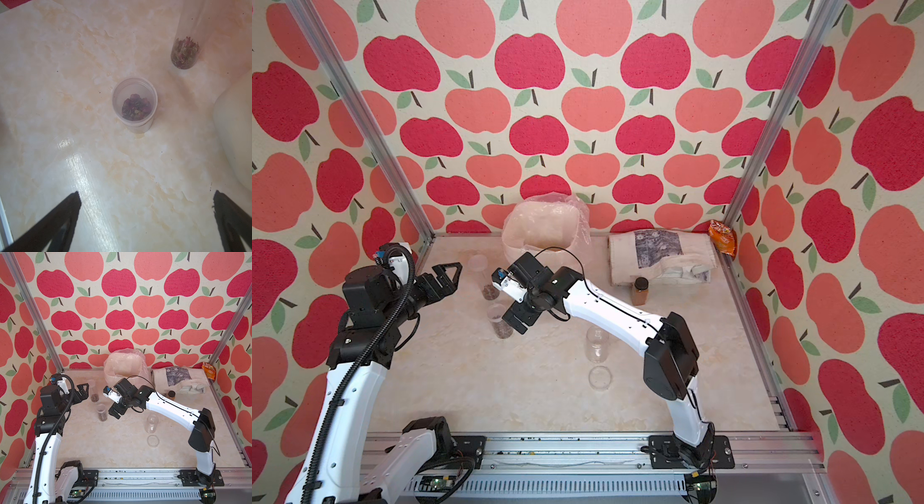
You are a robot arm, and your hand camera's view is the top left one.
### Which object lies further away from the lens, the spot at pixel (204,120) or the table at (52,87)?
table at (52,87)

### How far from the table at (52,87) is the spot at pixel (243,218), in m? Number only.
0.343

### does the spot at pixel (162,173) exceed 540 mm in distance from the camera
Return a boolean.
False

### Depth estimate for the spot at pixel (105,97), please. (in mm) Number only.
294

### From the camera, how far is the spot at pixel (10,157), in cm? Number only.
30.3

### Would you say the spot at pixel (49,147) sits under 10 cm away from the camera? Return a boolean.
False

